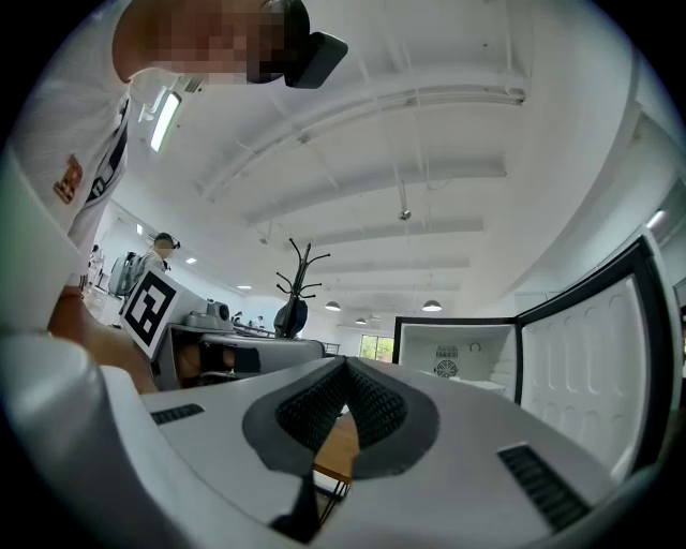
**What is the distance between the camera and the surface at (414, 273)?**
573.8 cm.

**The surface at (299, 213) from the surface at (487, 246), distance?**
559.5 cm.

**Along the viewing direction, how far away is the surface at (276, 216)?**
429.0 cm.

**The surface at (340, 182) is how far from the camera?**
327.2 cm.

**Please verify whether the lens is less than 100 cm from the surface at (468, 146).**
No.

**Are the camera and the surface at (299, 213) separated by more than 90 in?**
Yes.

